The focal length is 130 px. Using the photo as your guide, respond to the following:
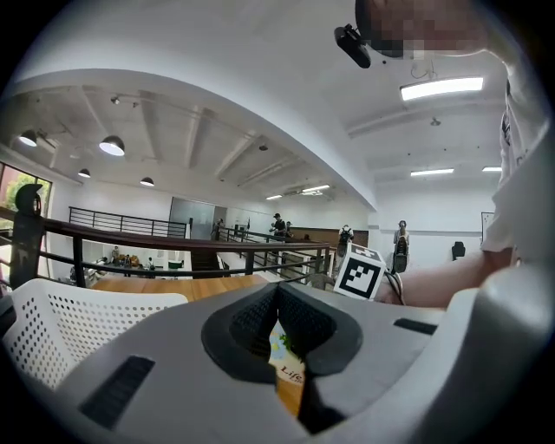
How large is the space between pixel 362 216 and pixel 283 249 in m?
4.698

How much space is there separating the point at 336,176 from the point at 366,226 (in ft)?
11.430

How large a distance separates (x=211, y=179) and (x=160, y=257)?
4.561 meters

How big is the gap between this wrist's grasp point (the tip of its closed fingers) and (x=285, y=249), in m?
1.215

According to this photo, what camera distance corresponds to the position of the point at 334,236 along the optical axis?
5.070 metres

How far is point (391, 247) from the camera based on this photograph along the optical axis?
11.793ft

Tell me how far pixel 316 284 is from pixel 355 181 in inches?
93.41

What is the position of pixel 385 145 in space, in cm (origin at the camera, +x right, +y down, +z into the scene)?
(279.0, -190.9, 247.9)

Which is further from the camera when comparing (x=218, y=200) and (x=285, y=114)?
(x=218, y=200)

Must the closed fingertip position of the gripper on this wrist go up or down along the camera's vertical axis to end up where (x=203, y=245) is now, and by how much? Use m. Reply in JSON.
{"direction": "down", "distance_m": 0.123}

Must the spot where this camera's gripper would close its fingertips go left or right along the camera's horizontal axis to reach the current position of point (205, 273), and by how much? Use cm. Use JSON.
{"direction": "left", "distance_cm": 51.2}

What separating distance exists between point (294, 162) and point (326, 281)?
12.676ft

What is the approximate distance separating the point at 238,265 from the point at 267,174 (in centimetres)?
365.7

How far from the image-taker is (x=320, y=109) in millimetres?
1789

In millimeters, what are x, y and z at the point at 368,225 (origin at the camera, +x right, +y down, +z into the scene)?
(3408, 175, 4198)

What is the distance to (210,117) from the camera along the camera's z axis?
248.6cm

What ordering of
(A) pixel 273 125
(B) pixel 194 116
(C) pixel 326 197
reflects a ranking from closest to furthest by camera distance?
(A) pixel 273 125
(B) pixel 194 116
(C) pixel 326 197

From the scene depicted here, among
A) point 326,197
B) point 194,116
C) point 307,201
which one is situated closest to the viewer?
point 194,116

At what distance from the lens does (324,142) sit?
1.803 m

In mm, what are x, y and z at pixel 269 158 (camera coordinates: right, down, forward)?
(-218, -2158, 4303)

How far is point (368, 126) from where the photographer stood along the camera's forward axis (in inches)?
82.36

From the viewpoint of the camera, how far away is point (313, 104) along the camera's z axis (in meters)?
1.675

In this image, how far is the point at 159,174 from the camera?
14.409ft

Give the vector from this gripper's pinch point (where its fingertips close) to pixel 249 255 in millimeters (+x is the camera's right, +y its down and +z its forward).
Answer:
(-228, 242, 959)

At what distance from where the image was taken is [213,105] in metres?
0.875

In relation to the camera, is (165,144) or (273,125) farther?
(165,144)
